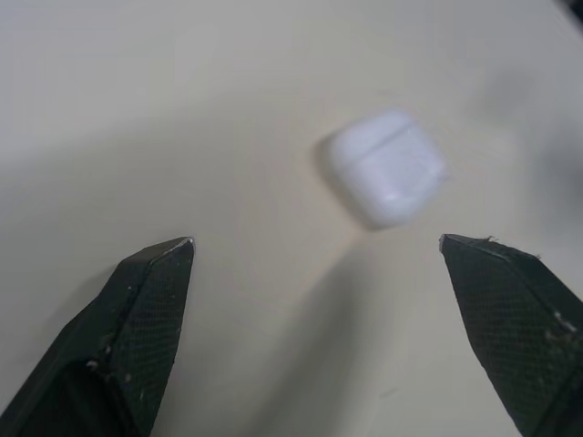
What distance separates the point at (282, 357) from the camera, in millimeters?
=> 101 millimeters.
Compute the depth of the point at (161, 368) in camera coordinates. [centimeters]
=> 7.4 centimeters.
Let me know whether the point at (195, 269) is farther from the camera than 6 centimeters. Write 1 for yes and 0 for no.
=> 1
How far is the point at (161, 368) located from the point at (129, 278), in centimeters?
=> 2.0 centimeters.
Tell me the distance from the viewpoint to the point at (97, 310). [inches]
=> 2.5 inches.
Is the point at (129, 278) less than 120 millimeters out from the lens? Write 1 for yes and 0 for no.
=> 1
